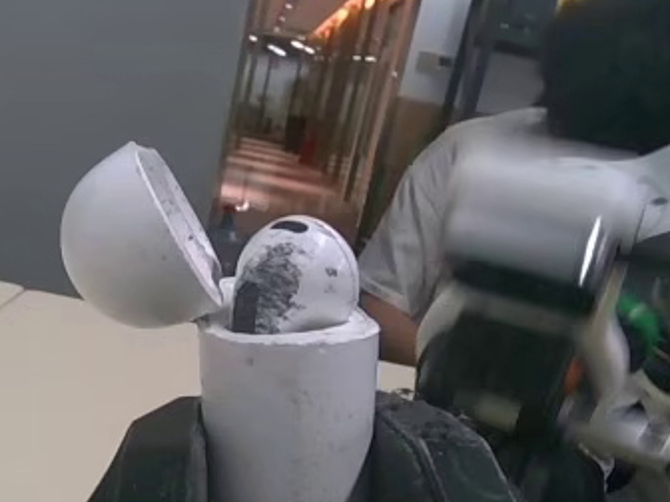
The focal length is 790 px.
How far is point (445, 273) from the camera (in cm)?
22.4
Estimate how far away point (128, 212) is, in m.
0.080
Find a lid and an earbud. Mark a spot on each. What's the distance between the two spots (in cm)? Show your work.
Lid: pixel (138, 257), depth: about 8.1 cm
Earbud: pixel (298, 267), depth: about 8.3 cm
Offset in the image plane: about 1.7 cm
Depth offset = 8.3 - 8.1 = 0.2 cm
Straight-line distance = sqrt(offset in the image plane^2 + depth offset^2) = sqrt(1.7^2 + 0.2^2) = 1.7 cm
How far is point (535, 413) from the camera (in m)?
0.224
